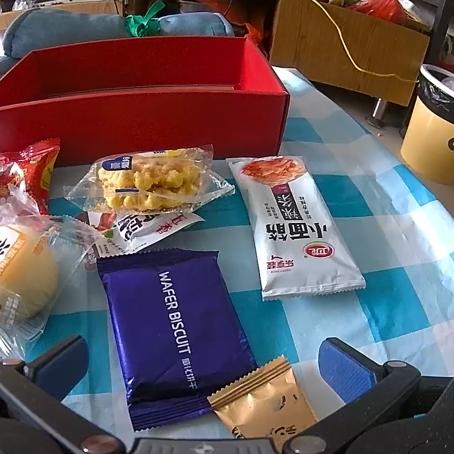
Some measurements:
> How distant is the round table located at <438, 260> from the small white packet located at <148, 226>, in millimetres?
235 mm
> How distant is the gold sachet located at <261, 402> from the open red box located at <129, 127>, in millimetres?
228 mm
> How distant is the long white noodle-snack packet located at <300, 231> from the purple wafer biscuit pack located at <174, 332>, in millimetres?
107 mm
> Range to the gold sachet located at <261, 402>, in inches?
7.0 in
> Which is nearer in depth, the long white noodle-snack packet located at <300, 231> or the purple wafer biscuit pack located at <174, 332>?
the purple wafer biscuit pack
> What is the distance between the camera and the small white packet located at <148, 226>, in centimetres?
23.2 cm
